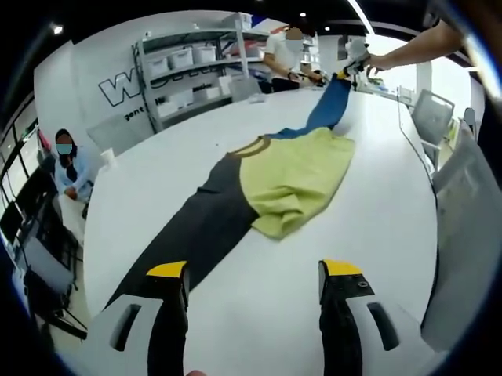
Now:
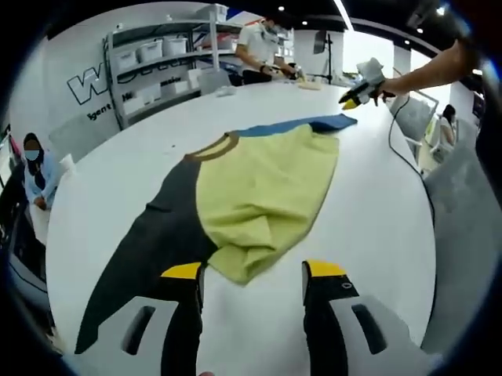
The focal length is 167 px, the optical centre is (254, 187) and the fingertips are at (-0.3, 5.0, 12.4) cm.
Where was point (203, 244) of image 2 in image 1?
[248, 213]
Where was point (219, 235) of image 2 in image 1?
[260, 206]
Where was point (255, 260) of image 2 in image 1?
[289, 219]
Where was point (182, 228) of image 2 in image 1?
[231, 203]
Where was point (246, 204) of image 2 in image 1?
[281, 186]
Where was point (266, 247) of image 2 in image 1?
[296, 211]
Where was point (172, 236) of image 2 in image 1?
[222, 209]
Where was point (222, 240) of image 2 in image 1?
[263, 209]
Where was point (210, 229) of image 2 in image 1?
[254, 202]
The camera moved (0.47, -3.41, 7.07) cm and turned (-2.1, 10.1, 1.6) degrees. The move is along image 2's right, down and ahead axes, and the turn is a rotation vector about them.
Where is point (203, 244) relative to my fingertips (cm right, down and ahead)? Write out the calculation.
In image 1: (248, 213)
Lens distortion: too large to triangulate
Depth ≈ 17.1 cm
Right of the camera ≈ -5.6 cm
Down from the camera ≈ 6.3 cm
From the fingertips = (right, down, depth) − fingertips = (-5.6, 6.3, 17.1) − (-0.3, 5.0, 12.4) = (-5.3, 1.3, 4.7) cm
Between the fingers? no
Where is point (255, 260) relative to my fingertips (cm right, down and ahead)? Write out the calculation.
In image 1: (289, 219)
Lens distortion: too large to triangulate
Depth ≈ 15.2 cm
Right of the camera ≈ 0.2 cm
Down from the camera ≈ 7.1 cm
From the fingertips = (right, down, depth) − fingertips = (0.2, 7.1, 15.2) − (-0.3, 5.0, 12.4) = (0.5, 2.1, 2.8) cm
Between the fingers? no
